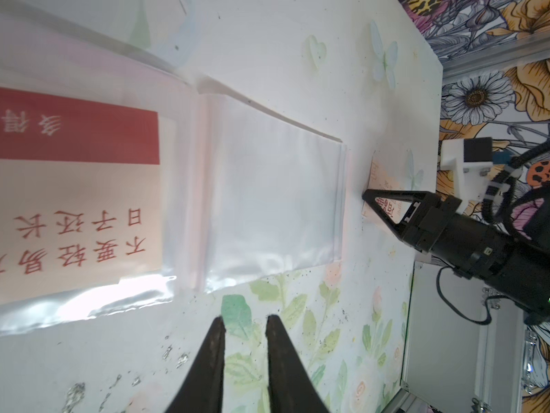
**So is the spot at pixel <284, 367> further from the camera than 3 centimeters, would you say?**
Yes.

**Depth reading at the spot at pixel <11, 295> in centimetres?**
10.1 centimeters.

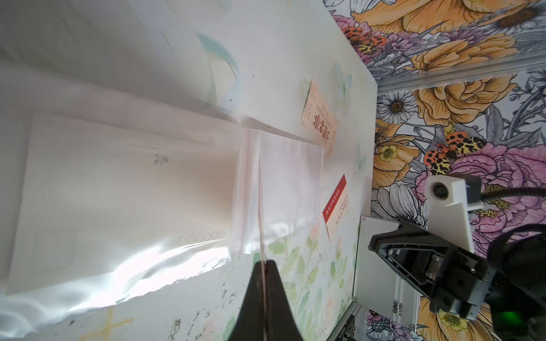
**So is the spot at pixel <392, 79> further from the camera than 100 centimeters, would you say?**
No.

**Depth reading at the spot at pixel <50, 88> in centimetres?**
11.7 centimeters.

